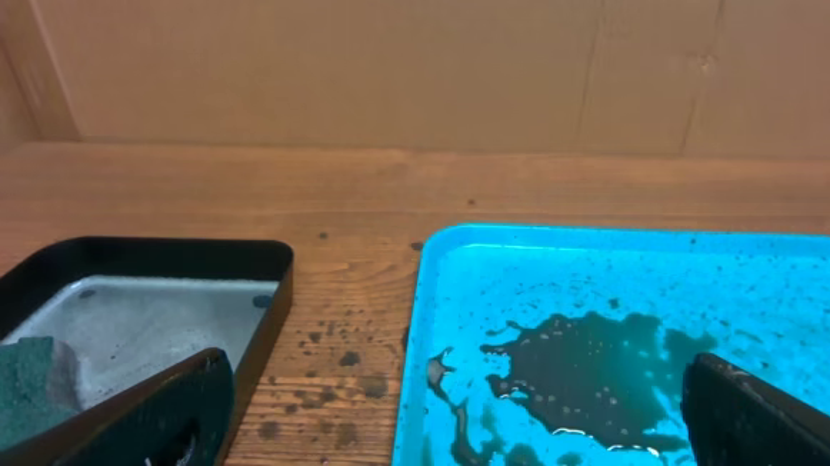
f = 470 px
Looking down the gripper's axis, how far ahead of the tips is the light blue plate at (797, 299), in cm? The light blue plate at (797, 299) is 22.8 cm ahead.
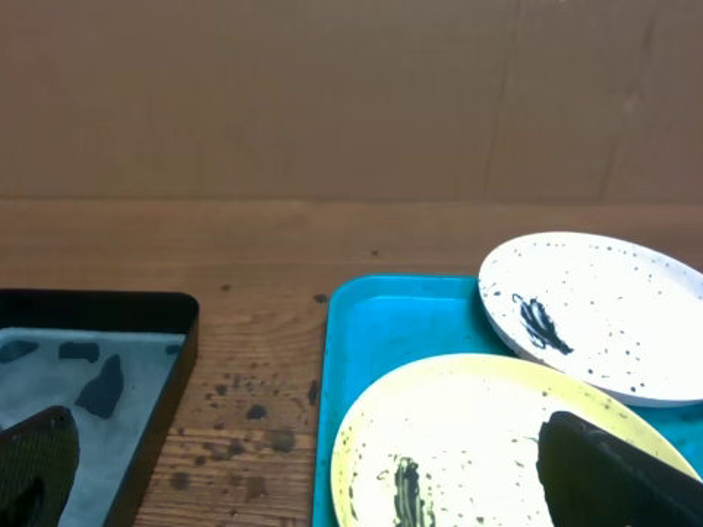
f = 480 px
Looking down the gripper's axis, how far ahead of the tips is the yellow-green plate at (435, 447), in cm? The yellow-green plate at (435, 447) is 13.2 cm ahead.
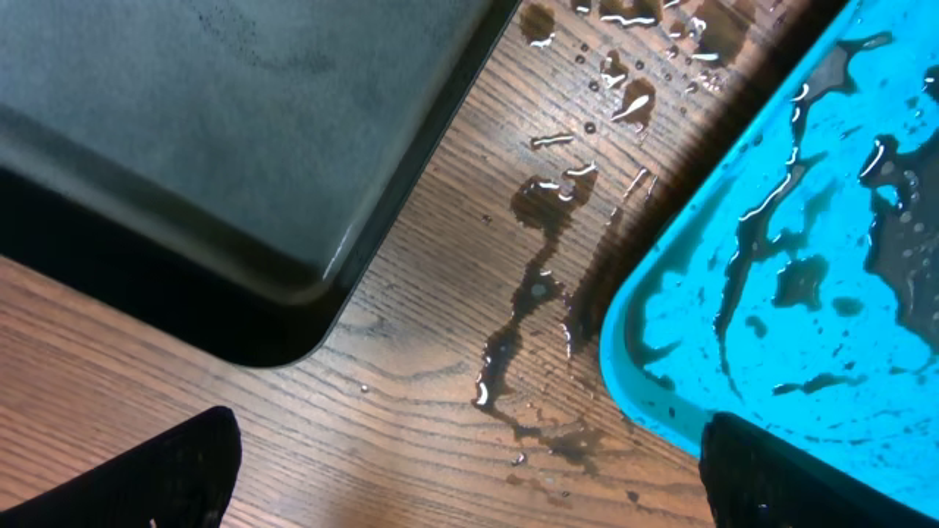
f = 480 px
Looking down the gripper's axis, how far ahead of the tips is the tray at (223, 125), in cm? The tray at (223, 125) is 9.4 cm ahead.
